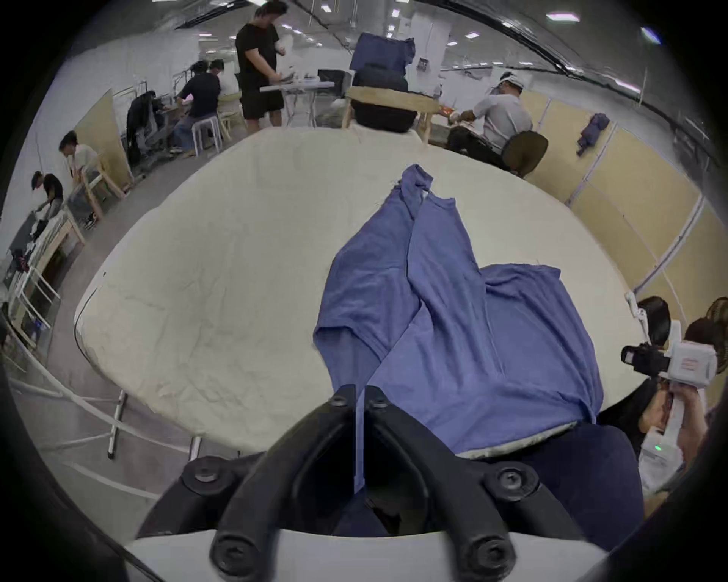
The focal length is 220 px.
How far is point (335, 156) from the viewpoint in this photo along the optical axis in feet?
1.917

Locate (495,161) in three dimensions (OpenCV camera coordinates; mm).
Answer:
(1010, -1004, 1258)

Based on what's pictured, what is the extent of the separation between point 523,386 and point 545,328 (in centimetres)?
14.4

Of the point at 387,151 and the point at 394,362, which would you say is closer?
the point at 394,362

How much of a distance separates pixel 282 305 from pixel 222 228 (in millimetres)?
225

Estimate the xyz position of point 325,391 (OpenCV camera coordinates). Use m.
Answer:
(-0.044, 0.112, 0.225)

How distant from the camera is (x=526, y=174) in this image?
121.8cm

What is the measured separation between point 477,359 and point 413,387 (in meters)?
0.101

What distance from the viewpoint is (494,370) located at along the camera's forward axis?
248 millimetres

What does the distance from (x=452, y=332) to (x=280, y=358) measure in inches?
8.87

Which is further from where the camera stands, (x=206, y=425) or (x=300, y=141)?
(x=300, y=141)

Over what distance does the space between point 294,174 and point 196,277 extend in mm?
359

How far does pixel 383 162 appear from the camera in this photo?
1.971 ft

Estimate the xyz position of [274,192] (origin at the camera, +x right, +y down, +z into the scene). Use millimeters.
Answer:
(-203, -225, 429)

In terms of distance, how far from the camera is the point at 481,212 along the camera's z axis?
19.91 inches

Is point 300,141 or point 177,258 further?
point 300,141

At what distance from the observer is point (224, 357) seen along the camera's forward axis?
22.5 centimetres

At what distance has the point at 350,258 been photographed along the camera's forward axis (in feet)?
1.102

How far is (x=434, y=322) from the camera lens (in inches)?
11.33

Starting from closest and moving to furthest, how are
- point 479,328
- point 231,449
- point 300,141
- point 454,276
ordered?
point 231,449 → point 479,328 → point 454,276 → point 300,141

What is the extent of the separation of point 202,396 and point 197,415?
0.080 feet

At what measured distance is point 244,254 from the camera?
0.319m

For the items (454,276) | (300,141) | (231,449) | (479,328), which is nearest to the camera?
(231,449)
